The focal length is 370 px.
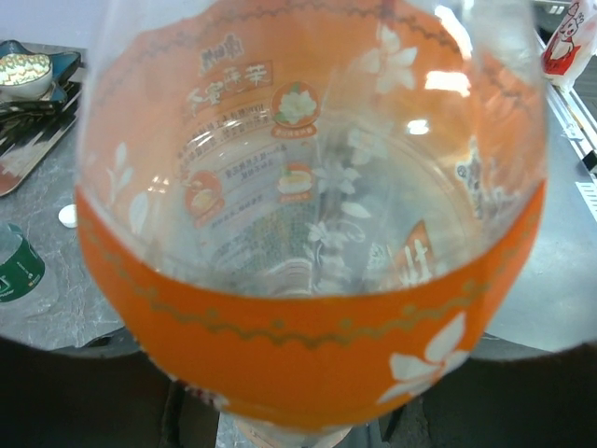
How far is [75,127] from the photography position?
0.603 meters

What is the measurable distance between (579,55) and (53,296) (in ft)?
3.305

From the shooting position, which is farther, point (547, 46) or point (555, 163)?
point (547, 46)

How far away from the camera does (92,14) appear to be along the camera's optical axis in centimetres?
71.9

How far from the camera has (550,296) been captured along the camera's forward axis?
1.654 ft

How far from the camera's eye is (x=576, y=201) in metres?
0.615

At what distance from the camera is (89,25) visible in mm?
733

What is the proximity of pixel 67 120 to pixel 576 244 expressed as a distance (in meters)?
0.845

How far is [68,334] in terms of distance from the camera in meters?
0.414

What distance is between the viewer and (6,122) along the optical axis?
0.585 m

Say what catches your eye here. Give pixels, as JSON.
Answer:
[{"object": "orange bottle", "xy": [309, 234]}]

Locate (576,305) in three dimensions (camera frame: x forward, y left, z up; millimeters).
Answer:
(503, -378, -111)

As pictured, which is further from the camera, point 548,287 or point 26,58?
point 26,58

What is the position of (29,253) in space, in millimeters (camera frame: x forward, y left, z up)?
(368, 279, -28)

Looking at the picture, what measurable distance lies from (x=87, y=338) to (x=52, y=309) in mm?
59

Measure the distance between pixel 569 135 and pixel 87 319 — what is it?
879 millimetres

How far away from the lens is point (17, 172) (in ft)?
1.754

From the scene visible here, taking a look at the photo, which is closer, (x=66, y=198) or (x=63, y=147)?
(x=66, y=198)
